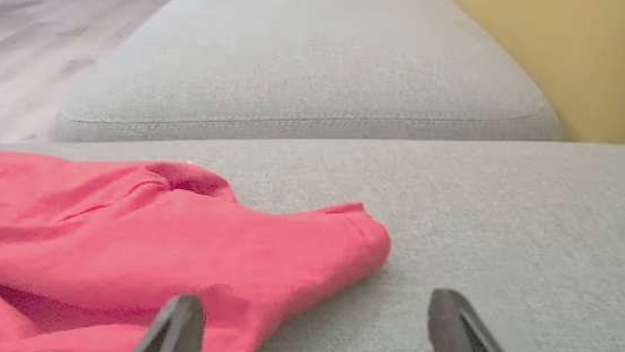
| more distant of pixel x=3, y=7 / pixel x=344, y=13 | pixel x=3, y=7 |
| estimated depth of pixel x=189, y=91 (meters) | 0.601 |
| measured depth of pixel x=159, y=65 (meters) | 0.652 |
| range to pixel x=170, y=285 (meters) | 0.193 |
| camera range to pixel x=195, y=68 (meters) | 0.638 |
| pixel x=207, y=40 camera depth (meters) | 0.709 |
